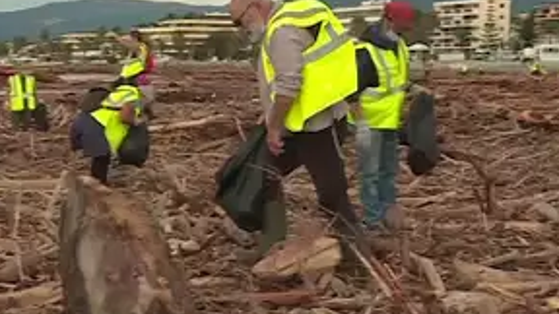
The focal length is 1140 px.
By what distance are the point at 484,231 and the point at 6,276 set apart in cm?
342

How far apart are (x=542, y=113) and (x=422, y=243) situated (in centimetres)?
1170

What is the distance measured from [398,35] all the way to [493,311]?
3495 millimetres

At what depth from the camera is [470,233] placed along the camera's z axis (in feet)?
26.6

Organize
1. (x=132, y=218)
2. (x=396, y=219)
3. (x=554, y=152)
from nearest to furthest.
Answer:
(x=132, y=218), (x=396, y=219), (x=554, y=152)

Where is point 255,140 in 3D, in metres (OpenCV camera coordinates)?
(-0.14, -0.10, 6.74)

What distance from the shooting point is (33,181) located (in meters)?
10.4

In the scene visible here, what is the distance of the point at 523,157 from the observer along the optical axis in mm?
13655

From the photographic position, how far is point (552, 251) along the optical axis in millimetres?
7277

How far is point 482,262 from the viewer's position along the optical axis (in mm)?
7091

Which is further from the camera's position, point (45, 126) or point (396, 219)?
point (45, 126)

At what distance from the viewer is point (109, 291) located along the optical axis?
17.0ft

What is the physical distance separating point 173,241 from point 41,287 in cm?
152

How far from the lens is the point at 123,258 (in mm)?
5262

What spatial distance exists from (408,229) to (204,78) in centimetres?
3501

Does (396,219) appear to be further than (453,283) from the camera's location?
Yes

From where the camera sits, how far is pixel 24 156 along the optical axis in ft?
42.5

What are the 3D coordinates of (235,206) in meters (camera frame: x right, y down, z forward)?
(-0.26, 0.29, 6.74)

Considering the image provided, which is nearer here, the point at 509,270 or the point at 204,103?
the point at 509,270

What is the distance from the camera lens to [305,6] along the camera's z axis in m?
6.43

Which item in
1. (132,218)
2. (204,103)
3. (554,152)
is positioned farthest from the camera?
(204,103)

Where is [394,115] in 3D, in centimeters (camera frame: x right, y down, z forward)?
(81, -29, 817)

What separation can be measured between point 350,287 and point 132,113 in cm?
412
